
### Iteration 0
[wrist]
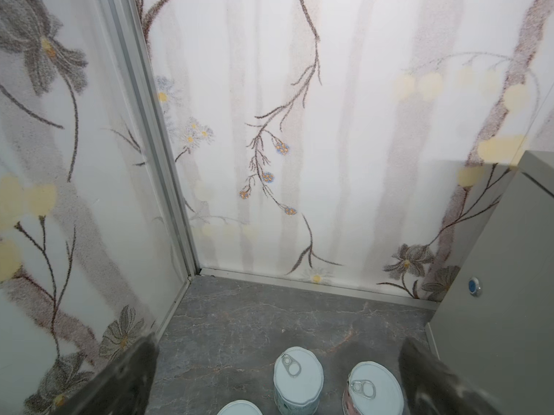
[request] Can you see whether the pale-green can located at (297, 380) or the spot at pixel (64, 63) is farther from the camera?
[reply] The pale-green can located at (297, 380).
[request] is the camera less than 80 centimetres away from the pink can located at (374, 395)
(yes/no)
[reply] Yes.

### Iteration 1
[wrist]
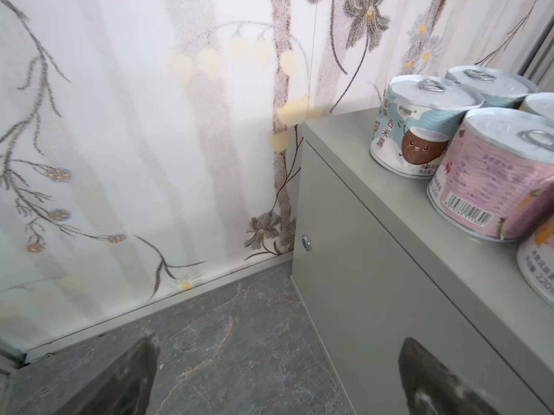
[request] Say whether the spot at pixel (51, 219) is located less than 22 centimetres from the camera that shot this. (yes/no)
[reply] No.

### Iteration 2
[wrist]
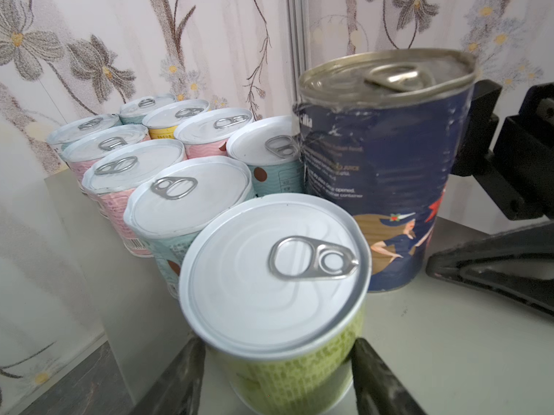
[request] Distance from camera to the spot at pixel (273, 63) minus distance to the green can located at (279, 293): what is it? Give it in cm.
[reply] 62.4 centimetres.
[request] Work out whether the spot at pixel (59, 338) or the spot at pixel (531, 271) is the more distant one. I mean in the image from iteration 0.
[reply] The spot at pixel (59, 338).
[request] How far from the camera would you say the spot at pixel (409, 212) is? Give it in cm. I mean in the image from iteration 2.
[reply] 10.5 centimetres.
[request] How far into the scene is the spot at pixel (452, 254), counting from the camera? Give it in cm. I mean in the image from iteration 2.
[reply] 11.0 centimetres.
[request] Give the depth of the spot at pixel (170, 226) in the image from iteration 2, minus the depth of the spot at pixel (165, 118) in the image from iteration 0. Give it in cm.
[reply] -31.0 centimetres.
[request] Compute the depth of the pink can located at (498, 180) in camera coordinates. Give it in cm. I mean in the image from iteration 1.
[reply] 15.7 centimetres.
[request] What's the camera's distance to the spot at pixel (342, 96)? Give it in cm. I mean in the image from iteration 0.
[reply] 38.2 centimetres.
